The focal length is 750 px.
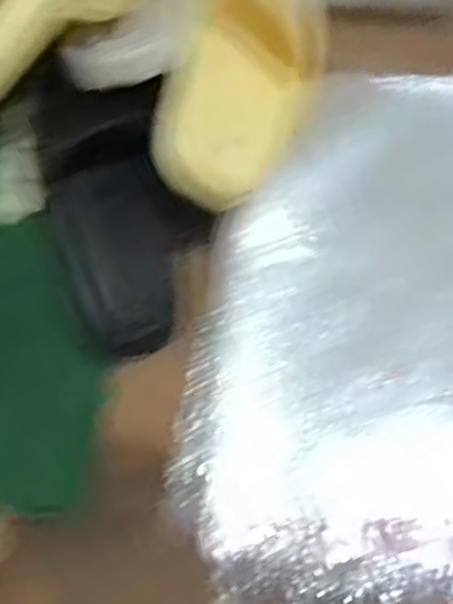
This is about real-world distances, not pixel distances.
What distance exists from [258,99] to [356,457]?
0.892 ft

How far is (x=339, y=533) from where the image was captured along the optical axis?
49.0 cm

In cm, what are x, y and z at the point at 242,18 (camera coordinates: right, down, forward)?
(1.4, -20.4, 57.8)

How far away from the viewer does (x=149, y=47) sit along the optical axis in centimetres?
58.1

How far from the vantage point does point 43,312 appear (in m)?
0.584

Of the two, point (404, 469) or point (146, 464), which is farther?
point (146, 464)

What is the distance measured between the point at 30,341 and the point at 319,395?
21.8 centimetres

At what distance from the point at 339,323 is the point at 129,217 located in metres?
0.183

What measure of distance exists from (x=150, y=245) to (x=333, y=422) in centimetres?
19.6

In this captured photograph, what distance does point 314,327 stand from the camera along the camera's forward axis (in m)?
0.551

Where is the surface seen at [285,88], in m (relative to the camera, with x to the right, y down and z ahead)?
(0.046, -0.159, 0.588)

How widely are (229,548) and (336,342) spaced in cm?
16.5

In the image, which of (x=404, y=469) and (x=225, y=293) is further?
(x=225, y=293)

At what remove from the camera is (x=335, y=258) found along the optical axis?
1.866 ft

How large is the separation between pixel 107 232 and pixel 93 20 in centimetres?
14.8

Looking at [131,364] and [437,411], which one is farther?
[131,364]

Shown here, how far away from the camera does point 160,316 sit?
1.887ft

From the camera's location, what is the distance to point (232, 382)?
0.537m

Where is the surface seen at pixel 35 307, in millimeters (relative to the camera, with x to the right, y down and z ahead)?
(-141, 6, 586)

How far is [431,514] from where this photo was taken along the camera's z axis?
48.3cm

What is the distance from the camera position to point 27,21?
568mm
